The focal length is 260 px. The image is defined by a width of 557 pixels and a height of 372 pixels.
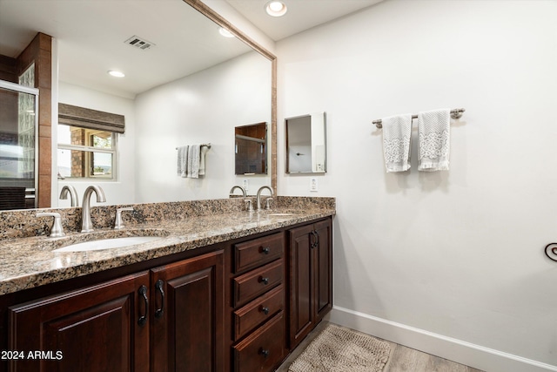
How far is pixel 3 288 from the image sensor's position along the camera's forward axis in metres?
0.56

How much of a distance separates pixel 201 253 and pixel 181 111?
1.08m

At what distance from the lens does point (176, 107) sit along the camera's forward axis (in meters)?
1.68

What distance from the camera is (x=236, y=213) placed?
6.71 feet

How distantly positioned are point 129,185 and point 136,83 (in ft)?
1.93

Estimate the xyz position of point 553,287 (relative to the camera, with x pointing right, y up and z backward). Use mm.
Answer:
(1526, -561, -1441)

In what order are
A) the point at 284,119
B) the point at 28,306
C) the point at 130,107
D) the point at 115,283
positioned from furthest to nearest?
the point at 284,119 > the point at 130,107 > the point at 115,283 > the point at 28,306

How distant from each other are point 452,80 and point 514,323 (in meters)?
1.54

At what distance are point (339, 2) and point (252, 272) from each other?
2.02 metres

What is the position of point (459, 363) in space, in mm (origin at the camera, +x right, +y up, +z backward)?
(1163, -1137, -1661)

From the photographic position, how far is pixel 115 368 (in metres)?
0.76

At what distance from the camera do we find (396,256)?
6.20 ft

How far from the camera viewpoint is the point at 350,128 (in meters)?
2.08

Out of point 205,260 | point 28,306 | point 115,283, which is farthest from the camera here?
point 205,260

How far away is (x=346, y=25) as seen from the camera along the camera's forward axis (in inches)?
83.0

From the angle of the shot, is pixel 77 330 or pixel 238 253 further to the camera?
pixel 238 253

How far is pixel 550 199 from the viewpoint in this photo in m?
1.45

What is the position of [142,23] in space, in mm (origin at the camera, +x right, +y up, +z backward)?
(-786, 939, -1496)

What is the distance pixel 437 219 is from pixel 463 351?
0.85 metres

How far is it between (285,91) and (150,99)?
1270mm

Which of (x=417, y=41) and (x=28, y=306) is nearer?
(x=28, y=306)

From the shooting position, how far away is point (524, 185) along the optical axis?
4.95ft

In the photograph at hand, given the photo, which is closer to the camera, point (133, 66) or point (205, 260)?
point (205, 260)
